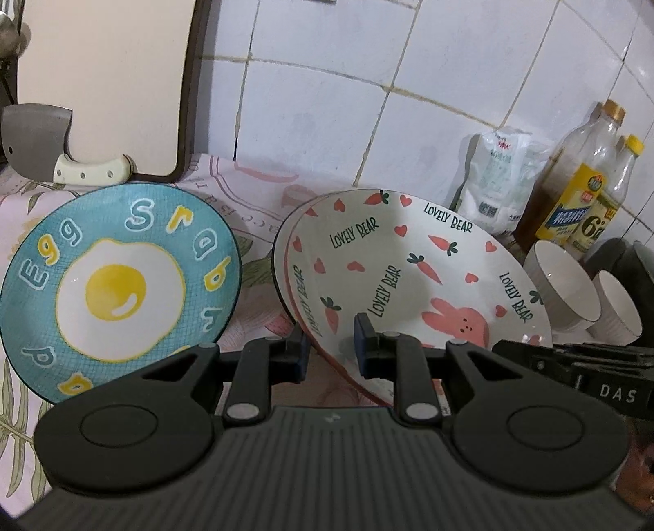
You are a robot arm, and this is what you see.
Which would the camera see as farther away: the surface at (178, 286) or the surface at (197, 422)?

the surface at (178, 286)

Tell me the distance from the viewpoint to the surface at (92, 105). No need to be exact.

about 22 cm

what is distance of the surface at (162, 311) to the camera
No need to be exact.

about 19 cm

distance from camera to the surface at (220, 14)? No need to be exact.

about 22 cm

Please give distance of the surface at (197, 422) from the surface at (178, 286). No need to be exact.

about 18 cm

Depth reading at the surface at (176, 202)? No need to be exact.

about 24 cm

